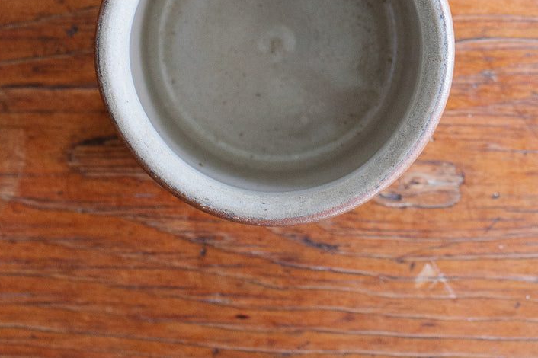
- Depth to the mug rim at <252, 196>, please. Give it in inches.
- That's 10.3in.
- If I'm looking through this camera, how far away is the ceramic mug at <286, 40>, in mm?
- 301mm from the camera.
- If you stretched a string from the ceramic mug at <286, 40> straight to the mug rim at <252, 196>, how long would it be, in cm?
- Straight line: 5.5cm.
